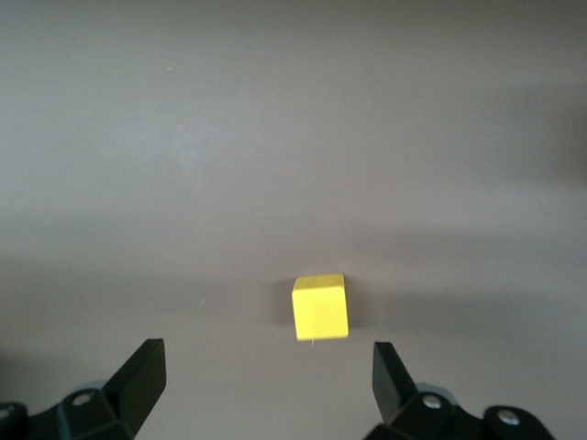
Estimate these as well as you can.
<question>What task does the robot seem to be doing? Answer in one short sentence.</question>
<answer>The gripper seems to be lining up to pick up a small yellow block.</answer>
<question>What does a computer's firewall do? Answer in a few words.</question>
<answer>Filters network traffic</answer>
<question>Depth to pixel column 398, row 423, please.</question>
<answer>95 mm</answer>
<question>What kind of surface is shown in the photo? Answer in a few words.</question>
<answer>A plain, smooth grey surface</answer>
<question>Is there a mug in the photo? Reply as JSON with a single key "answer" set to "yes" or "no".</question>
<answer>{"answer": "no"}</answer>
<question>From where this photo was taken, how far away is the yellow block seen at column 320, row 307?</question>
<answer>335 mm</answer>
